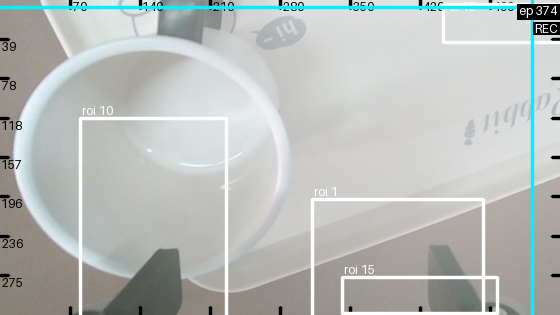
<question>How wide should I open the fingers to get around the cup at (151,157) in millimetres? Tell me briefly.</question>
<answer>Maybe 120 millimetres.</answer>
